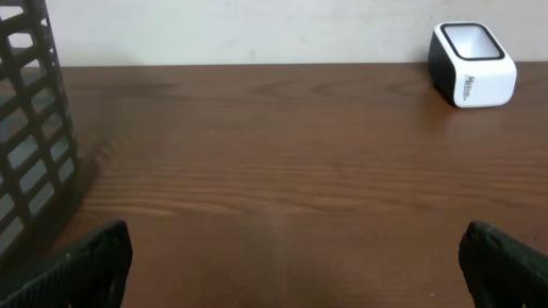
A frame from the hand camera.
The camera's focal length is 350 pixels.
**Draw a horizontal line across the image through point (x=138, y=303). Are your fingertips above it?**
yes

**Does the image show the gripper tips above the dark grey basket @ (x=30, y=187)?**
no

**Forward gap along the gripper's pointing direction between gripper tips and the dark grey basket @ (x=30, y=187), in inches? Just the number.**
6.2

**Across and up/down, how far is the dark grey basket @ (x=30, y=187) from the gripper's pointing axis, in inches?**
8.6 to the left / 4.1 down

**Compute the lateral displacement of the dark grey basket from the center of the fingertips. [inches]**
8.6 to the left

